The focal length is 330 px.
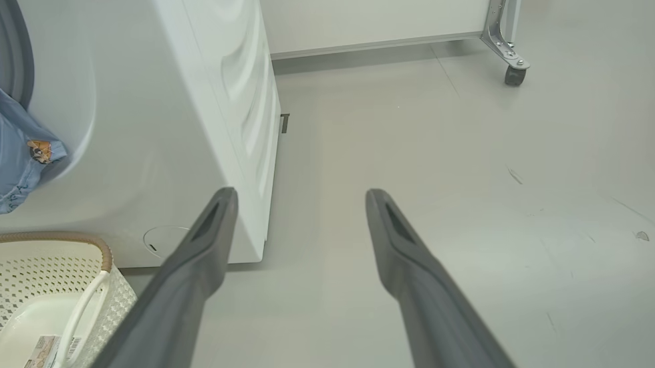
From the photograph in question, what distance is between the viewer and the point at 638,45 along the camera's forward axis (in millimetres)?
952

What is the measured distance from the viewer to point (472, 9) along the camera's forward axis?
86.7 centimetres

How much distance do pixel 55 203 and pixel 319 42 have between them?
0.74 metres

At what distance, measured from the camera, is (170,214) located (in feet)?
1.32

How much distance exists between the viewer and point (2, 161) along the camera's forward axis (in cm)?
28.1

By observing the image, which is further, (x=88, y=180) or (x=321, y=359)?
(x=321, y=359)

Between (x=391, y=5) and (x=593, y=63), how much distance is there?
552 millimetres

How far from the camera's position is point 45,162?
0.32 m

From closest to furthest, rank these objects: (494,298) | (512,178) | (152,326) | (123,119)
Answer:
(152,326) < (123,119) < (494,298) < (512,178)

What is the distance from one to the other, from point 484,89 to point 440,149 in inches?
10.36

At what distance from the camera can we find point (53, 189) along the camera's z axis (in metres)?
0.35

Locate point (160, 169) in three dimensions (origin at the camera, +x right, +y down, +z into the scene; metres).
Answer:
(-0.186, -0.016, 0.344)

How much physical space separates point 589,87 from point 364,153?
585 mm

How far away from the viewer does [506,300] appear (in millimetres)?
480

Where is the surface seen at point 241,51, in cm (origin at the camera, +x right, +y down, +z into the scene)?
(-12.4, -19.1, 45.1)

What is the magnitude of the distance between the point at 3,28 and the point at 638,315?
778 millimetres

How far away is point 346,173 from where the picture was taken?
0.67m

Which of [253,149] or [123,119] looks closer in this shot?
[123,119]

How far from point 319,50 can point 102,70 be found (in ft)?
2.41

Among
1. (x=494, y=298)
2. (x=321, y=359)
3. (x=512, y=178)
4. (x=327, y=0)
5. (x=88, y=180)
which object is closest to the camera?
(x=88, y=180)

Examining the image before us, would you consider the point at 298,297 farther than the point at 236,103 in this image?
Yes

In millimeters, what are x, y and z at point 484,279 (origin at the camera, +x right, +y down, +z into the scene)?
(225, 137, 503)

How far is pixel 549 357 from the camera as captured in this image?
427 mm
